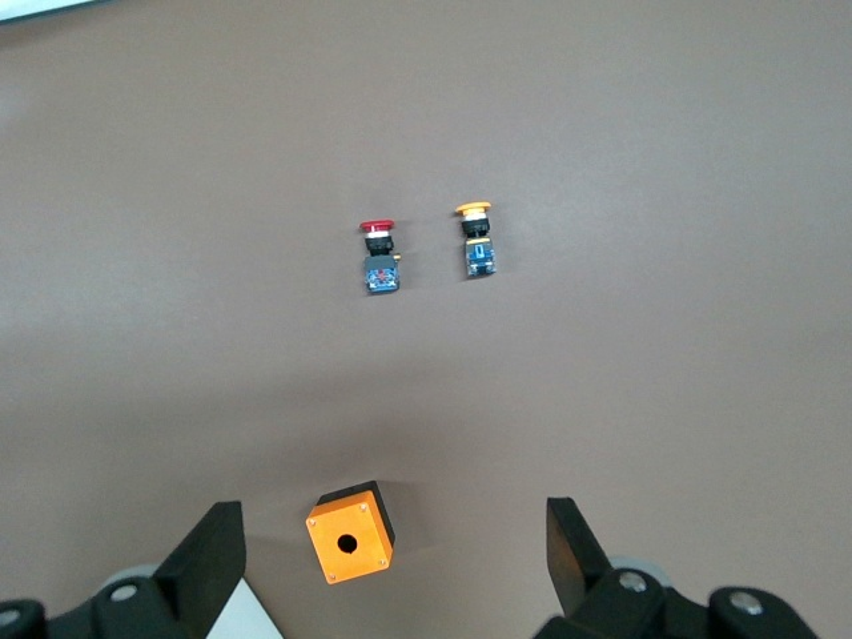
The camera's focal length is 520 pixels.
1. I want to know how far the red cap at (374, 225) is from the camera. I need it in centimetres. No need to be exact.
56cm.
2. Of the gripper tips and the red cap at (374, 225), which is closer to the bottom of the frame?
The gripper tips.
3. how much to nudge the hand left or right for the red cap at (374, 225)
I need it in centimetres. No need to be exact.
4cm left.
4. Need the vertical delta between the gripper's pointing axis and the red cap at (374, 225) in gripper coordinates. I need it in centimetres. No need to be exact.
12cm up.
